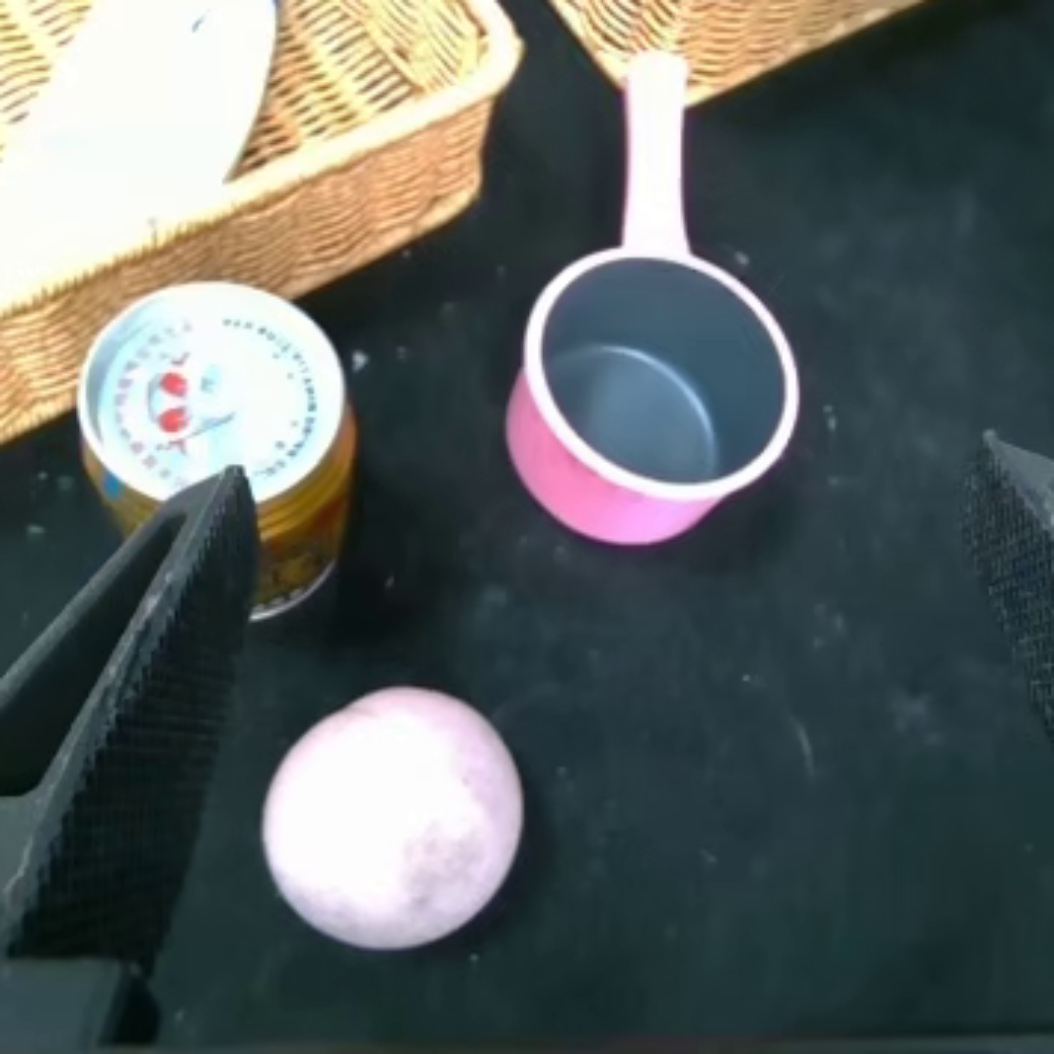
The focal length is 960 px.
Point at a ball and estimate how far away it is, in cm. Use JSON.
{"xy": [392, 818], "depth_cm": 23.8}
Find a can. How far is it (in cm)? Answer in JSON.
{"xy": [220, 433], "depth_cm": 22.4}
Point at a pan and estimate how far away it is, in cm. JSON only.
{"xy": [658, 404], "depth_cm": 34.9}
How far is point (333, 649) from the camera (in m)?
0.297
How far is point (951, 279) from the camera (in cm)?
40.9
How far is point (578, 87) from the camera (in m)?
0.401
